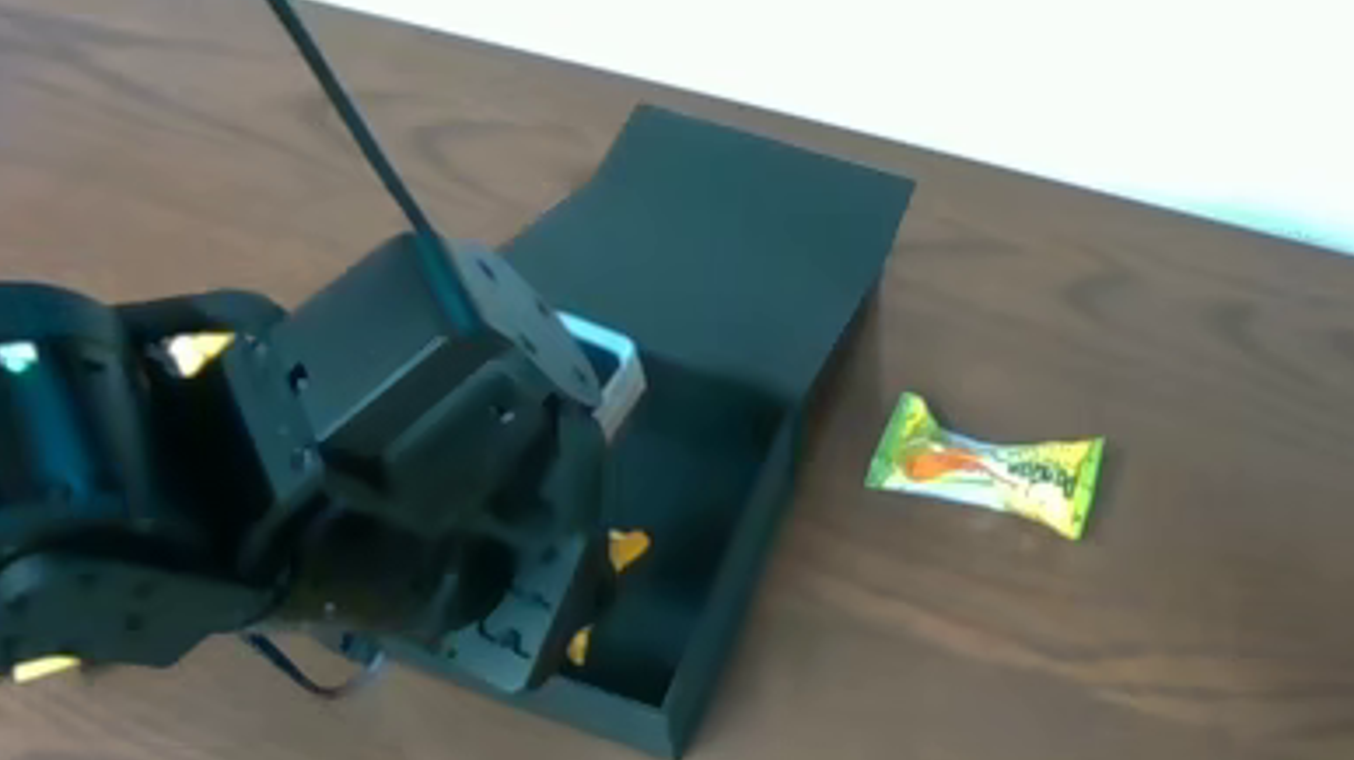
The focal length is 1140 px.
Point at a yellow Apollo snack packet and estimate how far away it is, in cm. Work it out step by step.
Position in the image: (1030, 481)
Opposite edges: (881, 436), (1091, 490)
Size in pixels = √((1091 - 881)² + (490 - 436)²) = 217 px
Actual size ≈ 12.1 cm
Depth = focal length × actual size / size in pixels = 1140 × 12.1 / 217 = 63.6 cm
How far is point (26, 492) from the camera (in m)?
0.23
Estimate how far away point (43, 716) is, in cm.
57.6
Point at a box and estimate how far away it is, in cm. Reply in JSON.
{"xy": [711, 250], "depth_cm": 69.4}
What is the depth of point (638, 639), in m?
0.58
